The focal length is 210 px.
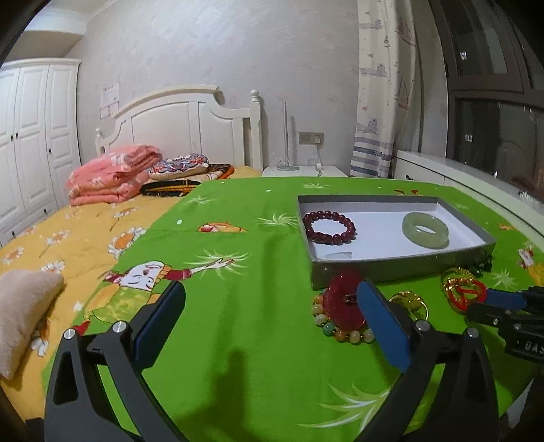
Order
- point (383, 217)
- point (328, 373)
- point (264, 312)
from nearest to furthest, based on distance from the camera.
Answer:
point (328, 373)
point (264, 312)
point (383, 217)

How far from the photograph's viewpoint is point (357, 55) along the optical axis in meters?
1.06

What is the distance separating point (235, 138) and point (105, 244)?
109.8cm

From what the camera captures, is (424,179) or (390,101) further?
(390,101)

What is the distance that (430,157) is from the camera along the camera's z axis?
28.18 inches

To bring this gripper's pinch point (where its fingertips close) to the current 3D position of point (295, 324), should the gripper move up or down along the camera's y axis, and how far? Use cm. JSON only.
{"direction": "down", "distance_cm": 4.7}

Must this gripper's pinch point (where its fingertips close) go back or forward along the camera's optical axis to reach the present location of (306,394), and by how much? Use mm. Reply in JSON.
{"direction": "back", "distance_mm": 30}

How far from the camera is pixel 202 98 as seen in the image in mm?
1246

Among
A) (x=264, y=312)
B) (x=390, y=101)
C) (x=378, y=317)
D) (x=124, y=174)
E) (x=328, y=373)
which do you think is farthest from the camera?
(x=124, y=174)

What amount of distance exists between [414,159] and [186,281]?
968mm

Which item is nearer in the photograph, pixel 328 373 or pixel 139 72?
pixel 328 373

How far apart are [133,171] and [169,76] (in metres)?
0.82

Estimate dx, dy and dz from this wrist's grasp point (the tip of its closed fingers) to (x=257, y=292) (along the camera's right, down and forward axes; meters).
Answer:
(-0.013, 0.029, 0.059)

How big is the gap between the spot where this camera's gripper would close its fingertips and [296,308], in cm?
6.0

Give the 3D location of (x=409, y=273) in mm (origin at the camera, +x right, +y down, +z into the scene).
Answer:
(144, 52, 180)

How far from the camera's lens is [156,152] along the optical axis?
1.38 meters

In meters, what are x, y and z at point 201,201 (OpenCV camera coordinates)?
(-0.144, -0.046, 0.413)

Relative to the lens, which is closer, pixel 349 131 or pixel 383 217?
pixel 383 217

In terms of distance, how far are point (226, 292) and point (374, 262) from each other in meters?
0.14

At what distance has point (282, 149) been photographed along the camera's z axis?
1434 millimetres

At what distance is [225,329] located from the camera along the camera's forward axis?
0.497 ft

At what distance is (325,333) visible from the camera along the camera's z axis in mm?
142

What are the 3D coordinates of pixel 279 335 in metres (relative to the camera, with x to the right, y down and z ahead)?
(0.006, 0.086, 0.147)

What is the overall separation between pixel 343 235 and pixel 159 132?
5.354ft

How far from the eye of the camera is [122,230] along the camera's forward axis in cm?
68.6

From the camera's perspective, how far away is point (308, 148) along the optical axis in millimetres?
1427

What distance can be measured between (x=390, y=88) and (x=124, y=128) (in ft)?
6.30
